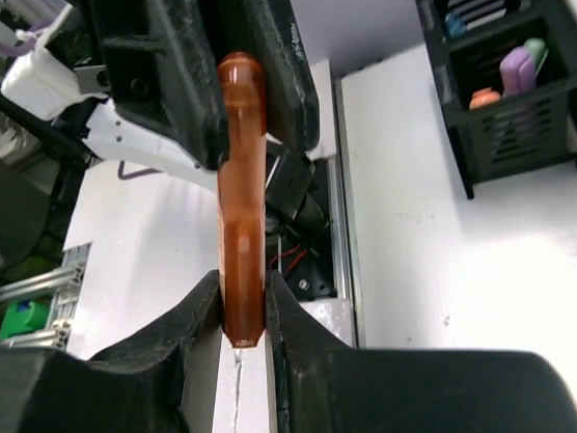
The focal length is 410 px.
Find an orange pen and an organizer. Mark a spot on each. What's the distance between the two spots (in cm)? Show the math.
Orange pen: at (242, 174), depth ≈ 10.8 cm
Organizer: at (510, 136), depth ≈ 36.4 cm
Gap across the image ≈ 24.1 cm
Depth gap = 36.4 − 10.8 = 25.6 cm
Total distance = √(gap across the image² + depth gap²) = √(24.1² + 25.6²) = 35.2 cm
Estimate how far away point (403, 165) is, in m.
0.501
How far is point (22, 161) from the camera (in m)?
2.312
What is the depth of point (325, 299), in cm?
46.9
